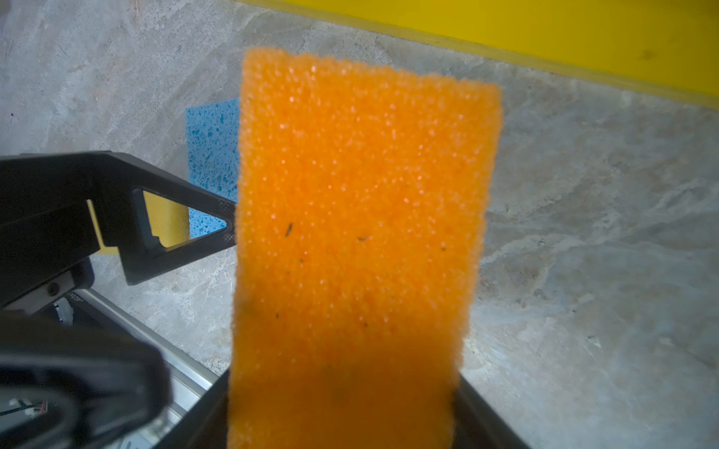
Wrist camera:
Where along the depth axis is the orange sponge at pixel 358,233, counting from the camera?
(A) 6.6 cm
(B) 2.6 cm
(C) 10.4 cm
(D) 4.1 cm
A

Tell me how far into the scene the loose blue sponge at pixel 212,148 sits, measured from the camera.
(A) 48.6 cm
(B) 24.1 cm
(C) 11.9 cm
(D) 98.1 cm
B

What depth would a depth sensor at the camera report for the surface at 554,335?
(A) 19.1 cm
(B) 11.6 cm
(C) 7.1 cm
A

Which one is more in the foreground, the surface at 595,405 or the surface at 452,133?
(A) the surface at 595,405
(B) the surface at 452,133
B

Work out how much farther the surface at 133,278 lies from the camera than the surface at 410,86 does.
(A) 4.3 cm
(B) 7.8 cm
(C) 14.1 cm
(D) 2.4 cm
B

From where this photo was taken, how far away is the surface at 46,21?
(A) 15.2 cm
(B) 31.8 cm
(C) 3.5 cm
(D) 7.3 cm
B

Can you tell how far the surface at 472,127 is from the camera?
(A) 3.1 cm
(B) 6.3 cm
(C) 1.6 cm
B

